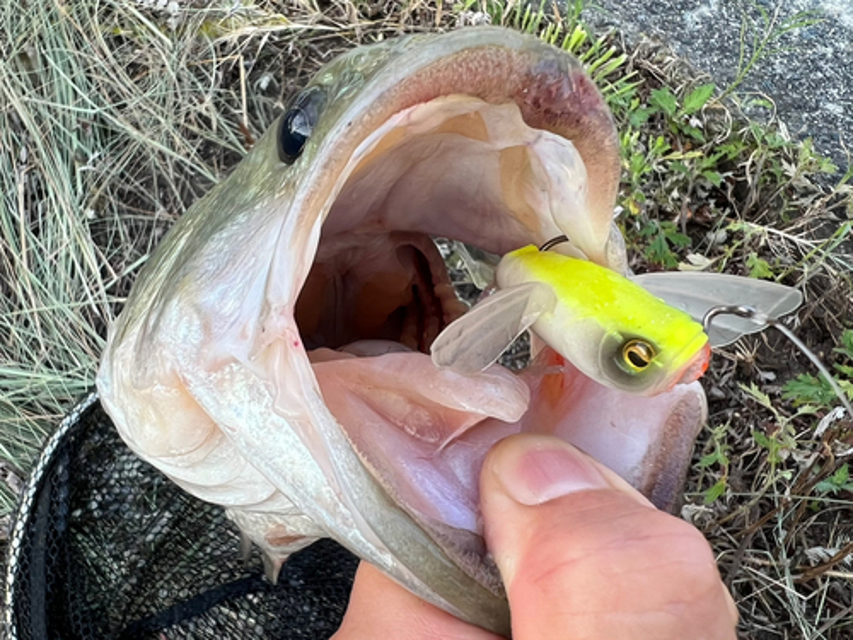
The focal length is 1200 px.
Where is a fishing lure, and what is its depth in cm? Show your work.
Pixel: (609, 318)
Edges: (439, 335), (800, 301)
Size in pixels = √((800 − 439)² + (335 − 301)²) = 363 px
Real size ≈ 5.8 cm
Distance = focal length × real size ÷ size in pixels = 1200 × 5.8 ÷ 363 = 19.2 cm
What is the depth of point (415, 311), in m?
0.267
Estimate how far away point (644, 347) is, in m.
0.179
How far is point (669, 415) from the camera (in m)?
0.208
